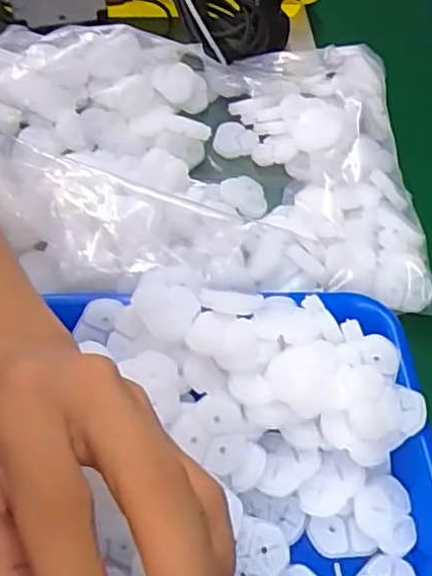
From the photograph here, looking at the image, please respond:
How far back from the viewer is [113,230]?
0.388m

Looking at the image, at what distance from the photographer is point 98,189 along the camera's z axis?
0.391 m

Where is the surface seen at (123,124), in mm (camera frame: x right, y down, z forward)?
(-75, -134, 519)

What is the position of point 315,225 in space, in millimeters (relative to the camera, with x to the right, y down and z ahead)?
(66, -42, 418)

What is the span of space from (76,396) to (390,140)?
39.0cm

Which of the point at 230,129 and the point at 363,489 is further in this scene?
the point at 230,129

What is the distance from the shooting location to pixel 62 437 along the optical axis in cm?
18.9

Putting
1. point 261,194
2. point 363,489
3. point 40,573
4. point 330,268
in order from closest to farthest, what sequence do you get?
point 40,573
point 363,489
point 330,268
point 261,194

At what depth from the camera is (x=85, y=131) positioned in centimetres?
49.8

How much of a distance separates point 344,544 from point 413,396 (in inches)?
3.22

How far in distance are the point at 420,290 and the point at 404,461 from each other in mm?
113

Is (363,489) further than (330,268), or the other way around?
(330,268)

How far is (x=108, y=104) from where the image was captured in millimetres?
520

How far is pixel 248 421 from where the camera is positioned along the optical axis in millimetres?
331

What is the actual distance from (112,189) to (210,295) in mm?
94

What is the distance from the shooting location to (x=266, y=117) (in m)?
0.512

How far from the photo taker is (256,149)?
1.669 feet

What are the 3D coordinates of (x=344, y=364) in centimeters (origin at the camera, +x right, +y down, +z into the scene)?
(6.7, 4.0, 33.2)

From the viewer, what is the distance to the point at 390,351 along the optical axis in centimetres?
34.0

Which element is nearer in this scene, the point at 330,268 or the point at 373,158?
the point at 330,268

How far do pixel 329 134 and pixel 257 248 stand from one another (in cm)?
11.7

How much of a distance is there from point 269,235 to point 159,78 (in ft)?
0.628

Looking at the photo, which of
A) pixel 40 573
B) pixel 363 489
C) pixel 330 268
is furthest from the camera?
pixel 330 268
